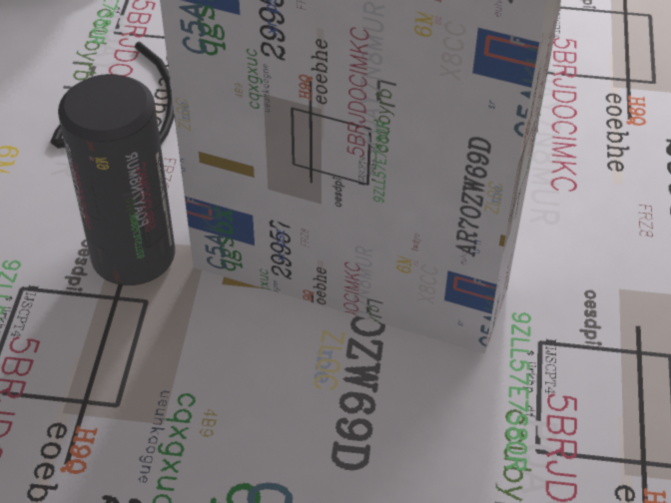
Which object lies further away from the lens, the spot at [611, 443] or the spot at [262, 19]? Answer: It would be the spot at [611, 443].
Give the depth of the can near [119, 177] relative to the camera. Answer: Depth: 27.3 inches.
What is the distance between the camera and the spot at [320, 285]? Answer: Maybe 29.5 inches.
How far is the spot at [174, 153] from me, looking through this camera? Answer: Close to 33.4 inches.
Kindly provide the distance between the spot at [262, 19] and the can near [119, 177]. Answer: It comes to 5.6 inches.
